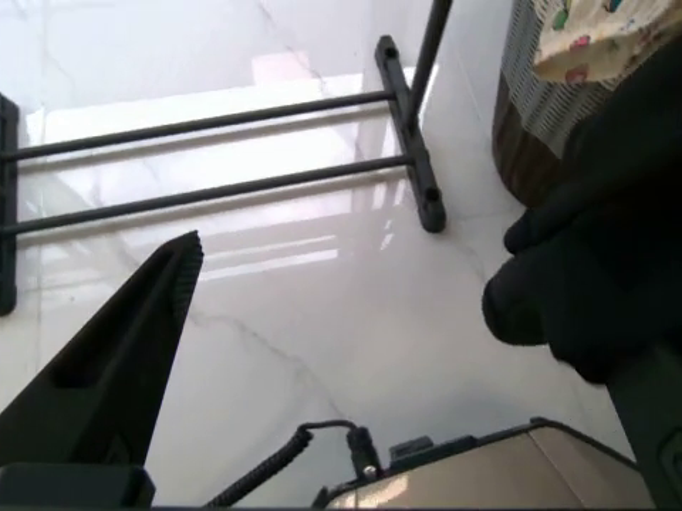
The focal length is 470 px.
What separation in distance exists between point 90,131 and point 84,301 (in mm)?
333

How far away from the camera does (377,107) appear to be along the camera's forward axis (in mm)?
914

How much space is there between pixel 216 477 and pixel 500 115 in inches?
28.15

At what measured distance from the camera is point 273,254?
31.48 inches

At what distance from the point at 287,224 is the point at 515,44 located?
0.446m

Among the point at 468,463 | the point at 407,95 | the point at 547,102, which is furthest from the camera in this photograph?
the point at 407,95

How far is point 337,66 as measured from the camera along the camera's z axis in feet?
3.108

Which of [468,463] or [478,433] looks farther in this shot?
[478,433]

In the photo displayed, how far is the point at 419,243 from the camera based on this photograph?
0.818 m

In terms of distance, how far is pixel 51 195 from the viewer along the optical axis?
82.0cm

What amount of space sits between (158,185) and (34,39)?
437mm

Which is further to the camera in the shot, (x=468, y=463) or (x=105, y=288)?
(x=105, y=288)

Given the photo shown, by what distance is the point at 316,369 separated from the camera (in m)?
0.733

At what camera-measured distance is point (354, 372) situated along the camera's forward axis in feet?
2.413

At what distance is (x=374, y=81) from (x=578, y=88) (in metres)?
0.453

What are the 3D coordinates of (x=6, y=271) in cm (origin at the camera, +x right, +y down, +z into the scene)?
(-54.2, 2.6, 74.6)

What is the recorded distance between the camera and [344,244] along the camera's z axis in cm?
81.1

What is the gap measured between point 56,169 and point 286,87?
17.79 inches

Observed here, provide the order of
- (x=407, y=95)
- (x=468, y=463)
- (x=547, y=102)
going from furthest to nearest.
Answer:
1. (x=407, y=95)
2. (x=547, y=102)
3. (x=468, y=463)

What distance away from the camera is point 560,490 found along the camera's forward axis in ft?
1.461

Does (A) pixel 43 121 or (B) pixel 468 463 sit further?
(A) pixel 43 121

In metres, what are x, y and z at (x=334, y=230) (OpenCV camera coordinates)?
(-0.013, -0.043, 0.819)

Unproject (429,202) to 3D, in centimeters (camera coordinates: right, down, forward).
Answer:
(15.1, -9.2, 80.6)
